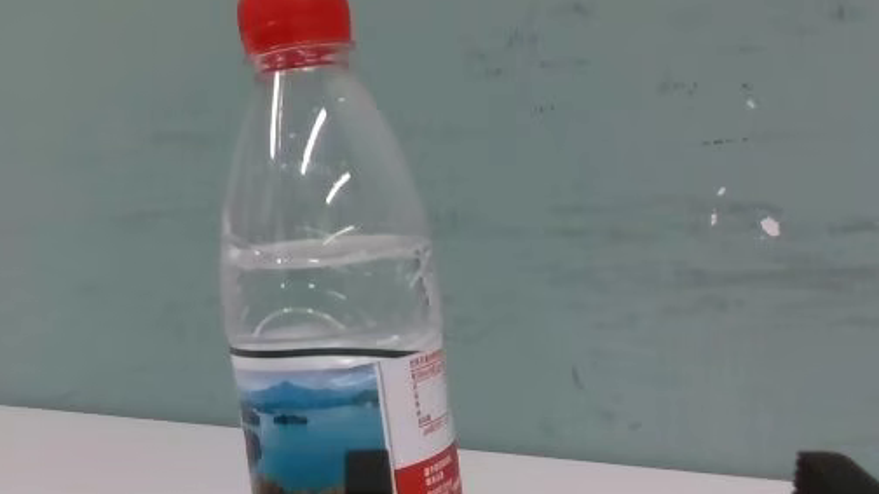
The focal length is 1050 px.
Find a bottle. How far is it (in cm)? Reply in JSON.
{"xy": [330, 301], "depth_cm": 28.1}
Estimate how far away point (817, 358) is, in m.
0.50
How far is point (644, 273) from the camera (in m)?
0.54
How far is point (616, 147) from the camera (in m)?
0.54
